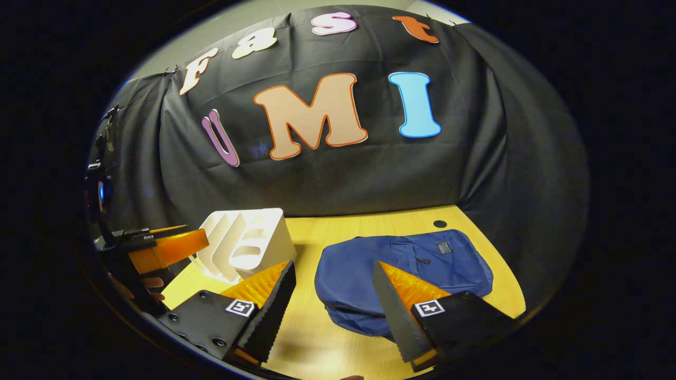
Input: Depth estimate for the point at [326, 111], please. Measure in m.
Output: ~0.461 metres
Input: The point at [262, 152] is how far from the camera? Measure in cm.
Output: ~55.0 centimetres
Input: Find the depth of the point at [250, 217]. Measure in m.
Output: ~0.454 metres
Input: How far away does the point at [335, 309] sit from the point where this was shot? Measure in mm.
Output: ~279 millimetres
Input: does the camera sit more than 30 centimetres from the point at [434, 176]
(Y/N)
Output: Y
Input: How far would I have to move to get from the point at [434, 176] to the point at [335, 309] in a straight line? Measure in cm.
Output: ~57.4 centimetres
